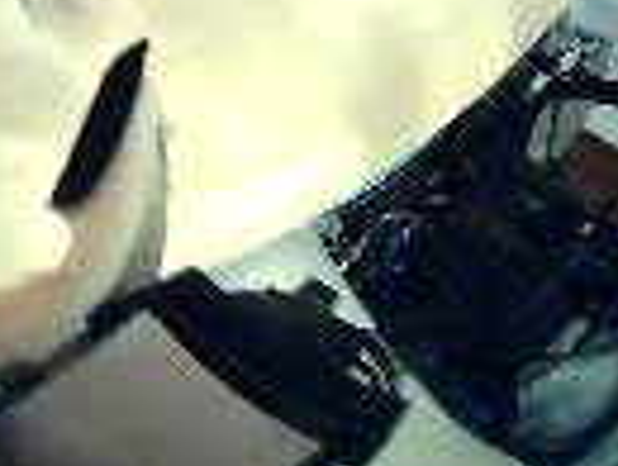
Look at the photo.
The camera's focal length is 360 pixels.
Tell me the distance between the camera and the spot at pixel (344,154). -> roughly 23.3 cm
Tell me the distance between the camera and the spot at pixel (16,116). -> roughly 12.4 cm
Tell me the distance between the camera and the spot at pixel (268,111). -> roughly 17.5 cm
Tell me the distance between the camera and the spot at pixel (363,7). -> roughly 15.1 cm
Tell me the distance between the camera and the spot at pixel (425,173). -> roughly 41.9 cm
